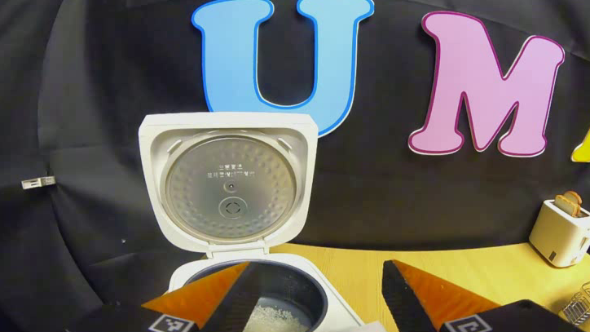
Query: What's the distance from my viewpoint to pixel x=282, y=15 (mm)?
Result: 385 mm
Query: Depth estimate for pixel x=183, y=87, please. I need it in mm.
Result: 473 mm
Query: Given 860 mm, is pixel x=200, y=215 nearer the camera than that? Reply YES or NO.
Result: YES
Query: So which is further, pixel x=135, y=163 or pixel x=508, y=12?
Result: pixel x=135, y=163
Query: At what distance from the camera does pixel x=350, y=215 appear (mm)?
Result: 577 mm
